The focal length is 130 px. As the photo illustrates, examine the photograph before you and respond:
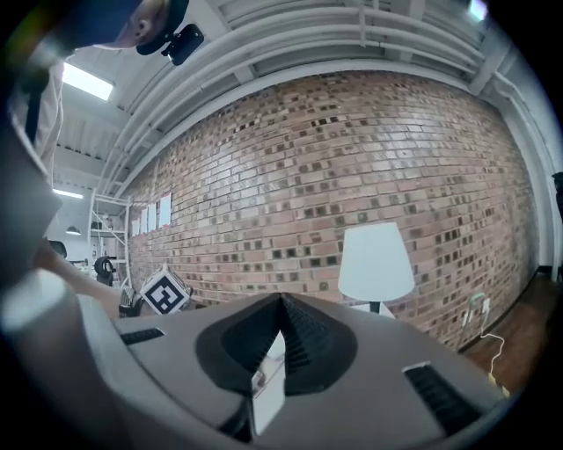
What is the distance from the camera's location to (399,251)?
0.788ft

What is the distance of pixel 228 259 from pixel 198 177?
64.5cm

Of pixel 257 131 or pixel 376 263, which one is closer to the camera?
pixel 376 263

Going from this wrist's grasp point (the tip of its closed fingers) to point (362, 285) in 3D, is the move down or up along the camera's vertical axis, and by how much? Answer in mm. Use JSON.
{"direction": "down", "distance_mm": 84}

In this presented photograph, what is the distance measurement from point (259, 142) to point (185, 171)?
686mm

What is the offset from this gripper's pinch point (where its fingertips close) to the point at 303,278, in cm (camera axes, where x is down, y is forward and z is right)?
(20.5, 50.0, 11.8)

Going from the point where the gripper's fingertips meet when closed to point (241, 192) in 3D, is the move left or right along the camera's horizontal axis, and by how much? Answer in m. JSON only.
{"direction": "left", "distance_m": 0.221}

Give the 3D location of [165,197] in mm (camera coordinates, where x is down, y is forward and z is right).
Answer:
(-246, 963, -1037)

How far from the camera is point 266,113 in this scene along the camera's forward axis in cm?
74.7

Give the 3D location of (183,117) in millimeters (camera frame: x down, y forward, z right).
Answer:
(-1249, 1074, -1132)

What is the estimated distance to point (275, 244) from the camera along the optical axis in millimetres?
659

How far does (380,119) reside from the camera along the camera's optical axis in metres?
0.541

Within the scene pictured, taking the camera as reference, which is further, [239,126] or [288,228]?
[239,126]

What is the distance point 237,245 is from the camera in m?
0.718

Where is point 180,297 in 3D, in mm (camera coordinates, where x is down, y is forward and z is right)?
(122, 174, -167)

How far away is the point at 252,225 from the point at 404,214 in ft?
2.509

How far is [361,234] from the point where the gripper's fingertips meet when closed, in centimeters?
28.8

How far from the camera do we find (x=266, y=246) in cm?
67.0

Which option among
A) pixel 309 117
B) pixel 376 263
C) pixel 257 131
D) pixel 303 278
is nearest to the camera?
pixel 376 263

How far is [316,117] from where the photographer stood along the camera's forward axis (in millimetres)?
652

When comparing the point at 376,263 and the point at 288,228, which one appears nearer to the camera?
the point at 376,263

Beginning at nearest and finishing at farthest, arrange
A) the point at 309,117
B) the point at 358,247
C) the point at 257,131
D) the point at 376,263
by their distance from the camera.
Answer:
the point at 376,263, the point at 358,247, the point at 309,117, the point at 257,131

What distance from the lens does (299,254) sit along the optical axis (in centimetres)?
62.2

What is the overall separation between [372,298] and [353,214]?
419 mm

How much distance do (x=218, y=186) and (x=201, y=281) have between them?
0.644 m

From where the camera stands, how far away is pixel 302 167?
654 mm

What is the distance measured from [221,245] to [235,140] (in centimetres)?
70.9
